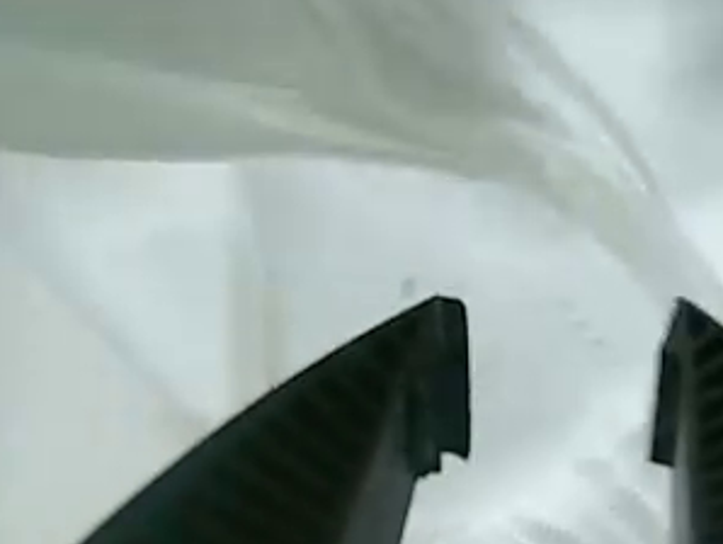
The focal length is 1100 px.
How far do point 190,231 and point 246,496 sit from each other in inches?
3.49

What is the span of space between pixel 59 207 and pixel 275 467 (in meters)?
0.09

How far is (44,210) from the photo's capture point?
18.6 cm

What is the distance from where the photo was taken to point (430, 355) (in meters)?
0.12

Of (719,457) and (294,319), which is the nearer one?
(719,457)

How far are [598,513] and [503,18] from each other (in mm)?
96

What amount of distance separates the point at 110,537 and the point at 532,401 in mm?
107

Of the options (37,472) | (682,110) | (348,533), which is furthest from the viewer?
(37,472)

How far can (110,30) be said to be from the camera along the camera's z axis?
0.17 meters

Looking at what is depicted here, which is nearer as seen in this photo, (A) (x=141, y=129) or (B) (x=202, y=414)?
(A) (x=141, y=129)

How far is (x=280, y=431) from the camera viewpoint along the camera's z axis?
0.11m

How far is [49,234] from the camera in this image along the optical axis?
18.8 centimetres

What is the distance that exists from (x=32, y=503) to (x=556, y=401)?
10.6 cm

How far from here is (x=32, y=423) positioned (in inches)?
8.52

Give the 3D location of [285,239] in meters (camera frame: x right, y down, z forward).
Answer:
(-0.012, -0.005, 0.183)

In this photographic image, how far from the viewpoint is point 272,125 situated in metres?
0.17

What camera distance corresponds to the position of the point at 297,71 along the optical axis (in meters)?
0.16

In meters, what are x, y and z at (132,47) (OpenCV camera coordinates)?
(-0.034, -0.033, 0.166)

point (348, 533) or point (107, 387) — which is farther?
point (107, 387)

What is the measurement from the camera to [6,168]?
182mm

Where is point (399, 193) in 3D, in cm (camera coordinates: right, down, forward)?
(0.6, -1.2, 17.2)

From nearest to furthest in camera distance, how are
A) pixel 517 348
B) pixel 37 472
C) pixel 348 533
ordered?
pixel 348 533 → pixel 517 348 → pixel 37 472
